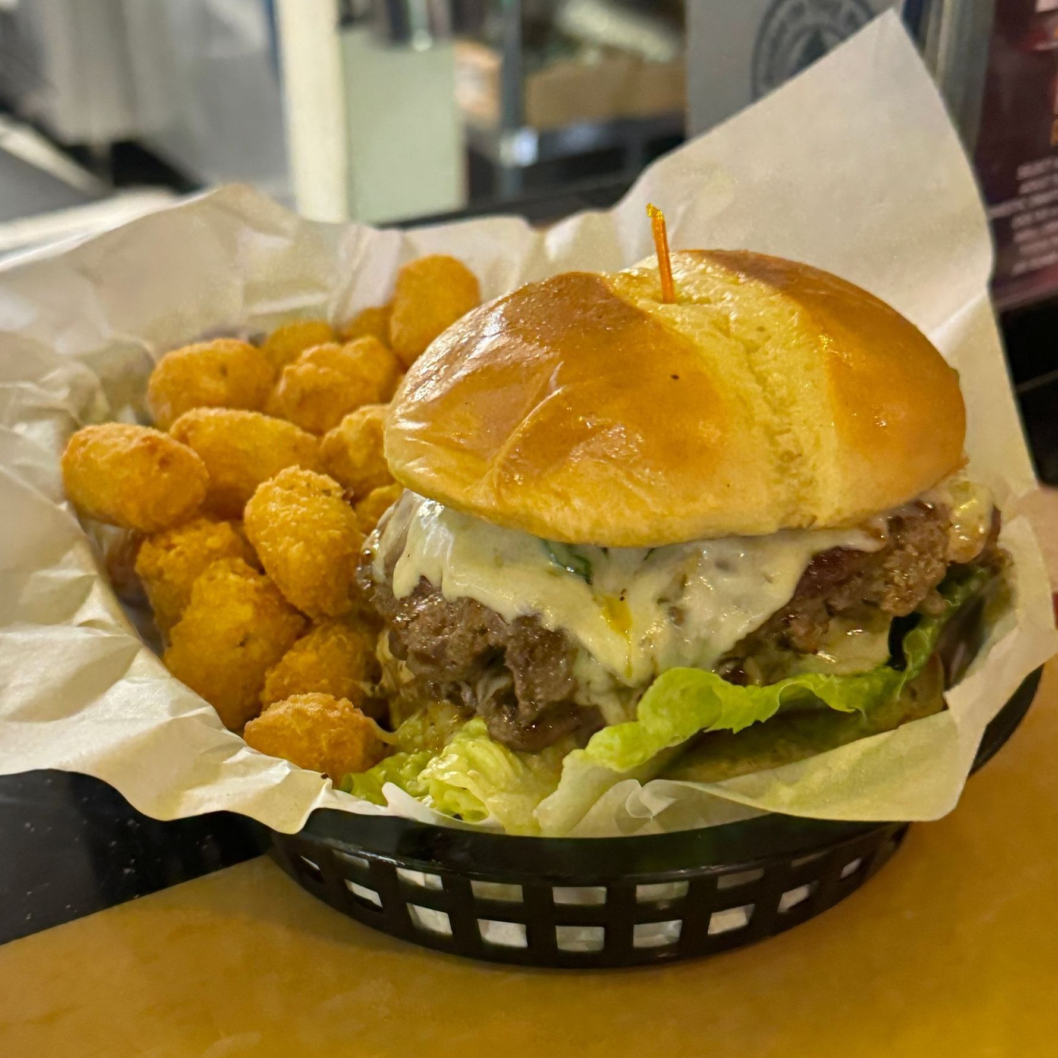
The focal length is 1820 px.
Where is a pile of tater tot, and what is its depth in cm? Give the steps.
Position in the image: (270, 513)
Edges: (236, 729), (300, 323)
Span in the image = sqrt((300 - 236)^2 + (729 - 323)^2) = 411 px
Actual span ≈ 9.6 cm
Distance = focal length * actual span / span in the image = 1820 * 9.6 / 411 = 42.5 cm
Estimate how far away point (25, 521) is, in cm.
41.3
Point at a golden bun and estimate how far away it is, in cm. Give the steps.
Position in the image: (677, 407)
Edges: (389, 415), (961, 393)
Span in the image = sqrt((961 - 389)^2 + (415 - 393)^2) = 572 px
Actual span ≈ 11.3 cm
Distance = focal length * actual span / span in the image = 1820 * 11.3 / 572 = 36.0 cm
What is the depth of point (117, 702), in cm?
36.6
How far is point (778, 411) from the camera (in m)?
0.359
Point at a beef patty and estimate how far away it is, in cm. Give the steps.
Position in the image: (543, 656)
Edges: (416, 673), (945, 567)
Span in the image = sqrt((945 - 416)^2 + (673 - 567)^2) = 540 px
Actual span ≈ 10.9 cm
Distance = focal length * actual span / span in the image = 1820 * 10.9 / 540 = 36.7 cm
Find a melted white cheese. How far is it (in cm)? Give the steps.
Position in the image: (620, 589)
Edges: (374, 564), (878, 547)
Span in the image = sqrt((878 - 374)^2 + (564 - 547)^2) = 504 px
Actual span ≈ 10.0 cm
Distance = focal length * actual span / span in the image = 1820 * 10.0 / 504 = 36.1 cm
